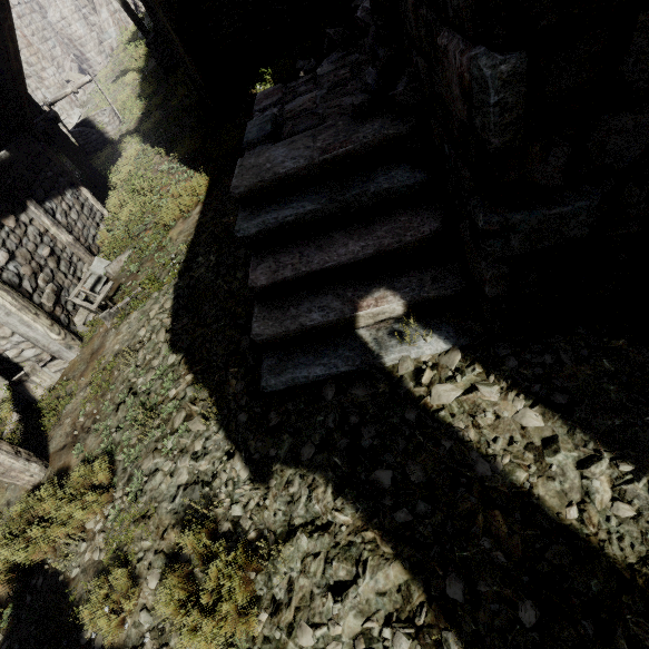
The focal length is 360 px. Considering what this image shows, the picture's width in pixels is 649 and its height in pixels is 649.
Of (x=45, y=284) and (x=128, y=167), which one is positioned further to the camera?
(x=128, y=167)

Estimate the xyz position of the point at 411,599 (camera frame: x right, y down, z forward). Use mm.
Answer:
(628, 2004, 2593)

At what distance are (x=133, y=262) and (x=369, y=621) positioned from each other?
7.45m

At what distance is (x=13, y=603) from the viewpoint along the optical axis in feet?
12.6

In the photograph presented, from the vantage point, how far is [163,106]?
12885 mm

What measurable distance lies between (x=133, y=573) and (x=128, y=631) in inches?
18.3

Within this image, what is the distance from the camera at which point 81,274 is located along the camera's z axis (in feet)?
24.6

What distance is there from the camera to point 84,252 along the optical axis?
7.77 m

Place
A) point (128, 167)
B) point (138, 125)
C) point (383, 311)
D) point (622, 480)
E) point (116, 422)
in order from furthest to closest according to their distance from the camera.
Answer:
point (138, 125) > point (128, 167) > point (116, 422) > point (383, 311) > point (622, 480)

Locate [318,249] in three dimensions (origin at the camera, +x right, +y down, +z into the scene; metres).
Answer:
(-0.07, -0.86, 4.10)

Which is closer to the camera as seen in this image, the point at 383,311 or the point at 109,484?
the point at 383,311

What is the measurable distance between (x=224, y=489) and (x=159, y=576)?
98 cm

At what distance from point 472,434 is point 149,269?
6.41 metres

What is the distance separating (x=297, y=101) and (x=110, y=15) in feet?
90.4

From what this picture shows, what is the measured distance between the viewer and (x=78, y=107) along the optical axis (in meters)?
19.8

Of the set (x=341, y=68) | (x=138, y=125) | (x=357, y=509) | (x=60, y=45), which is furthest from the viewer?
(x=60, y=45)

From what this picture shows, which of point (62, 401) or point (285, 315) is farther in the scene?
point (62, 401)

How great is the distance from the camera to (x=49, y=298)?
620 cm

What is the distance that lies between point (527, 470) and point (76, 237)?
30.7 feet

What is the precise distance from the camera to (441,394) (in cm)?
330

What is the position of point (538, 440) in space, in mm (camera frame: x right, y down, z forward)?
(1666, 906, 2839)

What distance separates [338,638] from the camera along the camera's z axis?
263cm

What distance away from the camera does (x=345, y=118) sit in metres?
4.52
